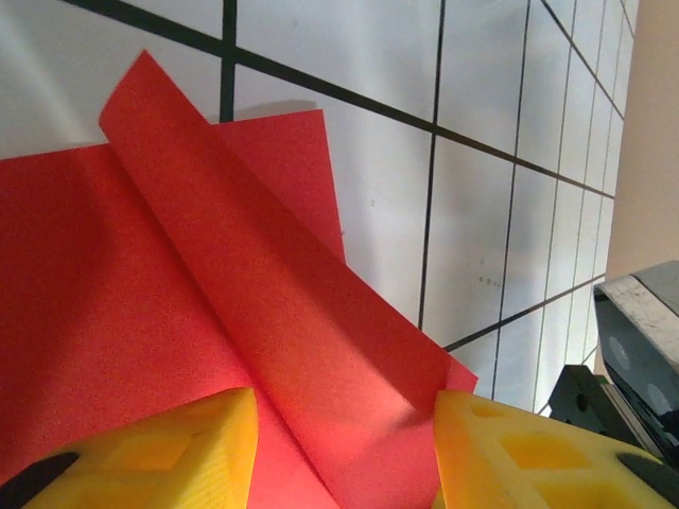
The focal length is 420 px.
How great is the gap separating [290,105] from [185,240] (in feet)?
0.159

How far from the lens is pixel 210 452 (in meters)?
0.065

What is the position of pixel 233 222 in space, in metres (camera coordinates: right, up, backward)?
(-0.022, 0.007, -0.088)

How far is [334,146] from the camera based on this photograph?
128mm

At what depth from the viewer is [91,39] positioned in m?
0.076

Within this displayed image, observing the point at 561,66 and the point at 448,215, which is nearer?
the point at 448,215

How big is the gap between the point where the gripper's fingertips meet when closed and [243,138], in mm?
68

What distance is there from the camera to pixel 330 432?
108 millimetres

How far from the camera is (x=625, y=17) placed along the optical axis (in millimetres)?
469

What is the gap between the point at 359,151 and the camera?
13.8cm

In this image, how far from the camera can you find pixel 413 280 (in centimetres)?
17.3

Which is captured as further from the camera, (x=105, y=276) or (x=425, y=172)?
(x=425, y=172)

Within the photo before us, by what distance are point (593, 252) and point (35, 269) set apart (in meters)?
0.525

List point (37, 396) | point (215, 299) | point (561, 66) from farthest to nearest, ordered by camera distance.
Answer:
point (561, 66) > point (215, 299) > point (37, 396)

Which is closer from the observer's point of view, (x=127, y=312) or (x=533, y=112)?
(x=127, y=312)

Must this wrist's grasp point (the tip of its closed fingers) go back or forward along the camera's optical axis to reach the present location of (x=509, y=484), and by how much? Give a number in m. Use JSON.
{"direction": "back", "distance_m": 0.036}

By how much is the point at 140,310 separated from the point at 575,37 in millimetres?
370

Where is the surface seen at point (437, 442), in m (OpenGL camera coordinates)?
(0.022, -0.041, -0.091)

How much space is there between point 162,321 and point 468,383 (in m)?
0.071

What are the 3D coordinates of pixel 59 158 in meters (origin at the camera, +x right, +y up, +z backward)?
(-0.050, 0.018, -0.074)

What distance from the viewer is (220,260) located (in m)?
0.091

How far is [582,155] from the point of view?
0.382 metres

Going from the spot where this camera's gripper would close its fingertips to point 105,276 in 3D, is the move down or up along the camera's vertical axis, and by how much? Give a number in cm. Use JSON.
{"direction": "up", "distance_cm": 3.0}

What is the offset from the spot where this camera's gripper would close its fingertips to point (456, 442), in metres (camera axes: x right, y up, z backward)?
(0.021, 0.000, 0.016)

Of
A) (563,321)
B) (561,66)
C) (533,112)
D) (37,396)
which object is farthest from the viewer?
(563,321)

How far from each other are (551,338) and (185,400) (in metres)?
0.348

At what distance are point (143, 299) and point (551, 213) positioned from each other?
31.2 centimetres
